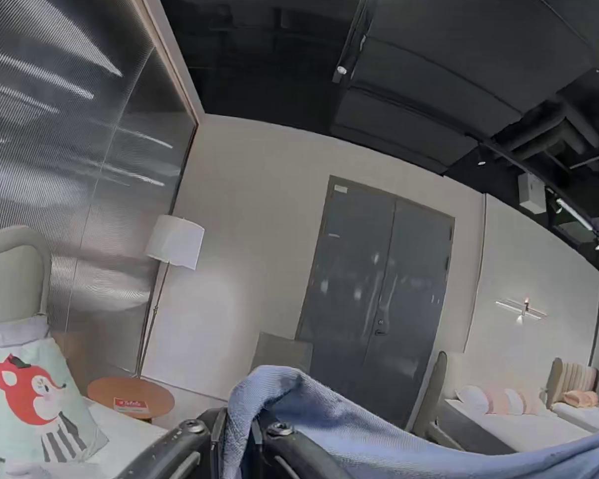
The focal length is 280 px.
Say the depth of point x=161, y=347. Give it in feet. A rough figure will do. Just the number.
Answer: 7
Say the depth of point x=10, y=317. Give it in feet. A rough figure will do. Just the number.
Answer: 2
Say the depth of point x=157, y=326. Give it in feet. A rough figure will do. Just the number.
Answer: 7
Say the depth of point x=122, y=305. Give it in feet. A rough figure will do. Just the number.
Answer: 6
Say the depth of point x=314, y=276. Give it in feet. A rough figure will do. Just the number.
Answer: 8
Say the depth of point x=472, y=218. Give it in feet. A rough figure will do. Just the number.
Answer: 9
